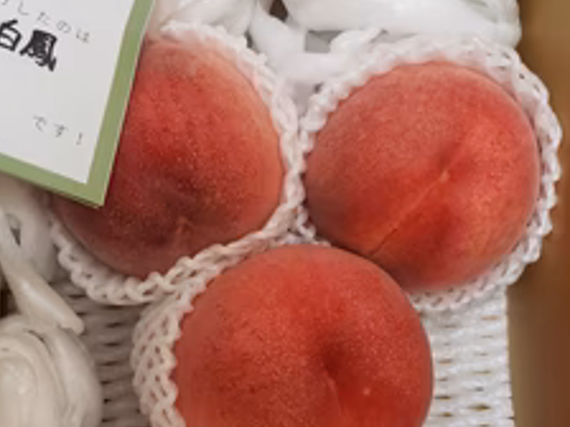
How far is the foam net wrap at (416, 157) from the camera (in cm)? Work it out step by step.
Edges: (431, 40), (431, 307)
Actual span ≈ 10.3 cm
Span in pixels = 307 - 40 = 267 px
Focal length ≈ 760 px
Distance from the camera = focal length * actual span / span in pixels = 760 * 10.3 / 267 = 29.3 cm
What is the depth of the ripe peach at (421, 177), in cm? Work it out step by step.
Edges: (303, 177), (539, 177)
Actual span ≈ 8.9 cm
Span in pixels = 539 - 303 = 236 px
Distance from the camera = focal length * actual span / span in pixels = 760 * 8.9 / 236 = 28.7 cm
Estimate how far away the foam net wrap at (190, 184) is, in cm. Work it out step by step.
Edges: (172, 28), (170, 292)
Actual span ≈ 10.2 cm
Span in pixels = sqrt((172 - 170)^2 + (292 - 28)^2) = 264 px
Distance from the camera = focal length * actual span / span in pixels = 760 * 10.2 / 264 = 29.4 cm
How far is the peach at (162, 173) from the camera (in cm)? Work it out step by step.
Edges: (231, 57), (109, 269)
Actual span ≈ 9.2 cm
Span in pixels = sqrt((231 - 109)^2 + (269 - 57)^2) = 245 px
Distance from the camera = focal length * actual span / span in pixels = 760 * 9.2 / 245 = 28.5 cm
